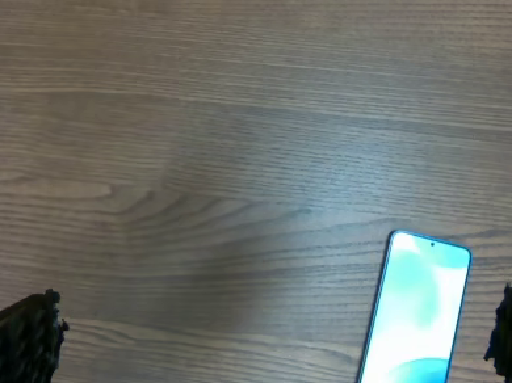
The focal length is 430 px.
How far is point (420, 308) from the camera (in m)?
0.38
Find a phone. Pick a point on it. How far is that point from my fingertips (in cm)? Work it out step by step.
Where the fingertips would meet: at (259, 319), depth: about 9.5 cm
Phone: at (410, 344), depth: about 37.7 cm
Ahead = object depth - fingertip depth = 37.7 - 9.5 = 28.2 cm
Right of the fingertips: about 13.1 cm
Down from the fingertips: about 12.2 cm
Straight-line distance = sqrt(ahead^2 + right^2 + down^2) = sqrt(28.2^2 + 13.1^2 + 12.2^2) = 33.4 cm
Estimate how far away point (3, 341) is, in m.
0.07
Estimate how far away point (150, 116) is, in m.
0.41
